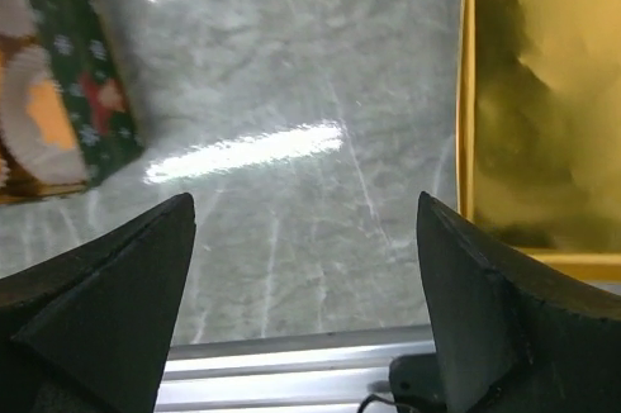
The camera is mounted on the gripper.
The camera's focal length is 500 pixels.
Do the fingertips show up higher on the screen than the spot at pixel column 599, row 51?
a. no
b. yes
a
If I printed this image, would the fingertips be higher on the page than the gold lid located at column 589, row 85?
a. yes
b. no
b
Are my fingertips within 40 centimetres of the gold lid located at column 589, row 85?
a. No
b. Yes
b
